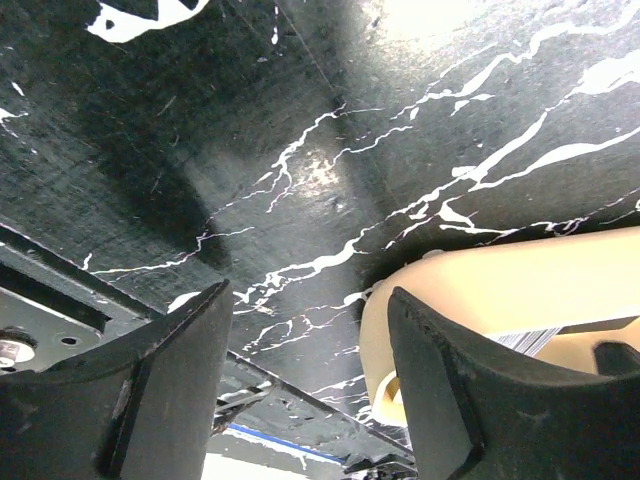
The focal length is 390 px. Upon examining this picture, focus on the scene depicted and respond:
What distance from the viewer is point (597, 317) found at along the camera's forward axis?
13.6 centimetres

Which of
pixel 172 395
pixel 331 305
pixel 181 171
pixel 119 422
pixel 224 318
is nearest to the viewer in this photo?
pixel 119 422

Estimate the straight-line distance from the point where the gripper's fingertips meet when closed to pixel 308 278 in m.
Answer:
0.019

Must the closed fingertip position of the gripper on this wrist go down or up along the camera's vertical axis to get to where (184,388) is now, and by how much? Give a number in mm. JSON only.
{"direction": "down", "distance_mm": 18}

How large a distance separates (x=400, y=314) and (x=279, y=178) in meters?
0.058

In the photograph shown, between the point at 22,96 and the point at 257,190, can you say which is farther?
the point at 257,190

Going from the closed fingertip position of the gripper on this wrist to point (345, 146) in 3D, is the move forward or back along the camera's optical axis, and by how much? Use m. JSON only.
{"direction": "back", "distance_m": 0.030}

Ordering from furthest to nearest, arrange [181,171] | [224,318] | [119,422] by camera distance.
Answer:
[224,318], [181,171], [119,422]

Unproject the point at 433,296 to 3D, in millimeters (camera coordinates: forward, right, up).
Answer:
(144, 44, -20)

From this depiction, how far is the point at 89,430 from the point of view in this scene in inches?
2.26

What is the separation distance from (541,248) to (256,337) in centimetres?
13.6

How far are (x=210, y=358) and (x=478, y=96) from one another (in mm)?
112

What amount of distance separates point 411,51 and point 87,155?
9.2 centimetres

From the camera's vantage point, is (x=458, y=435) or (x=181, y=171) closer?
(x=458, y=435)

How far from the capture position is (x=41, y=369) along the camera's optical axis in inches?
7.37

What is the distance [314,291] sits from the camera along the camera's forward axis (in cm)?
17.6

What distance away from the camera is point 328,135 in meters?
0.116

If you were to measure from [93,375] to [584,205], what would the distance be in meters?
0.178

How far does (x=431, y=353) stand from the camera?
92 millimetres

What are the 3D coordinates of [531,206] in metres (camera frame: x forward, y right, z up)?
(0.153, 0.086, 0.014)

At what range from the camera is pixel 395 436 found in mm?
397

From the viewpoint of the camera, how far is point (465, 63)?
10.5 centimetres

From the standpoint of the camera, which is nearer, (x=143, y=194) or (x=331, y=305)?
(x=143, y=194)

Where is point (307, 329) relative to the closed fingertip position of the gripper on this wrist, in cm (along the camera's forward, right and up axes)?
(5.2, -0.1, -2.6)

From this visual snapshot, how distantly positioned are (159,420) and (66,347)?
129 mm

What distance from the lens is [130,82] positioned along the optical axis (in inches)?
3.77

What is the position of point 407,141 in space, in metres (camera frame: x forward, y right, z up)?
(0.121, 0.029, 0.031)
